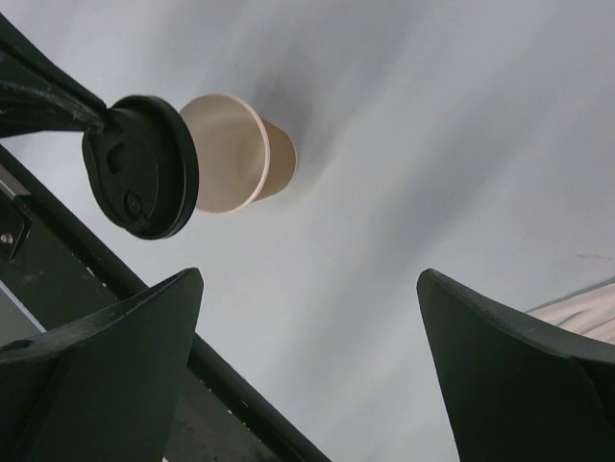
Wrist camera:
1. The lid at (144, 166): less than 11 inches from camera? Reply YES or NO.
YES
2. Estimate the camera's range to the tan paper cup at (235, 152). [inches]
14.2 inches
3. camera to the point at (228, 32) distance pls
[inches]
14.0 inches
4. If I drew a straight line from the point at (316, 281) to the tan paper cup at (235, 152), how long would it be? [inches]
5.7 inches
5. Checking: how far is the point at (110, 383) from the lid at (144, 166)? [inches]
6.2 inches
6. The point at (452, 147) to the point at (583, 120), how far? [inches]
3.6 inches
